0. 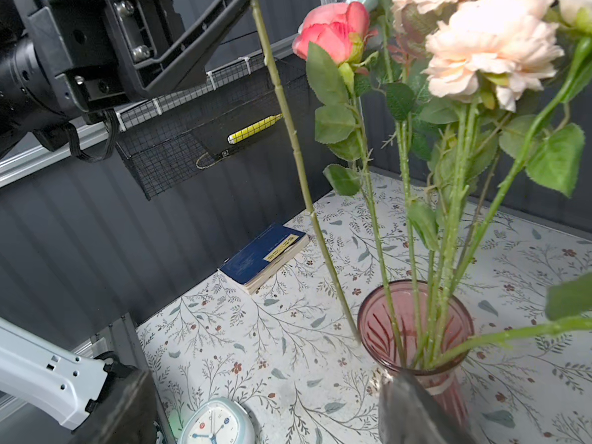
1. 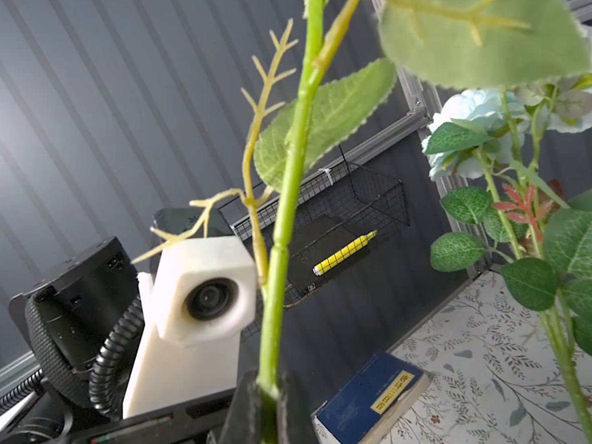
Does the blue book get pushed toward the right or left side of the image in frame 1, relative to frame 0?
right
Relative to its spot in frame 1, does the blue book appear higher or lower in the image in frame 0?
higher
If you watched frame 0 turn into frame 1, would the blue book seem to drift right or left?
right
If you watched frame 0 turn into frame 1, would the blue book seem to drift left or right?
right
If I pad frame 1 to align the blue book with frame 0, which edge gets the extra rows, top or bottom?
bottom
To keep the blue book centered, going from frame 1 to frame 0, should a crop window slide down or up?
up
